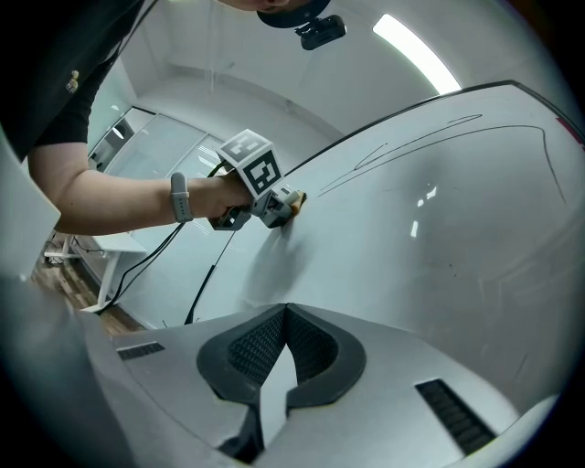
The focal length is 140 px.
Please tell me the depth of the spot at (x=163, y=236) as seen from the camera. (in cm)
Around 110.5 cm
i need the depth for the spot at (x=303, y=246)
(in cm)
Around 24.8 cm
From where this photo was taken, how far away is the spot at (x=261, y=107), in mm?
Around 1579 mm
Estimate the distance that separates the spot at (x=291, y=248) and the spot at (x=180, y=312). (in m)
Around 1.440 m
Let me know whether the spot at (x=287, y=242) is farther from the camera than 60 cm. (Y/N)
N
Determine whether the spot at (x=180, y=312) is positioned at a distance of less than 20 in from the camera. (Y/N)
N
